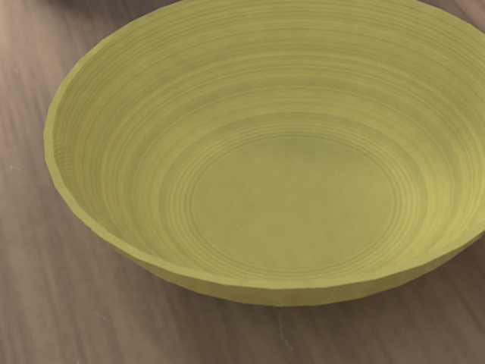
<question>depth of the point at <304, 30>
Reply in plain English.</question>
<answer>Close to 45.6 centimetres.</answer>
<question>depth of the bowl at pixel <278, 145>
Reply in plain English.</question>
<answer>Close to 44.3 centimetres.</answer>
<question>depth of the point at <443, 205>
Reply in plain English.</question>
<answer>Close to 40.1 centimetres.</answer>
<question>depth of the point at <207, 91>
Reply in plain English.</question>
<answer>Close to 45.1 centimetres.</answer>
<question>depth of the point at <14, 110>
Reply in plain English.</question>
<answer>Close to 47.6 centimetres.</answer>
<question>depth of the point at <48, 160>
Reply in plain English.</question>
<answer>Close to 37.6 centimetres.</answer>
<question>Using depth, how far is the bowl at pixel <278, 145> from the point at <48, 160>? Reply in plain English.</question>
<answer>Looks like 10.4 centimetres.</answer>
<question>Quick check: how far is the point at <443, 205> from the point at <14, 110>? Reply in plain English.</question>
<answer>They're about 18.9 centimetres apart.</answer>
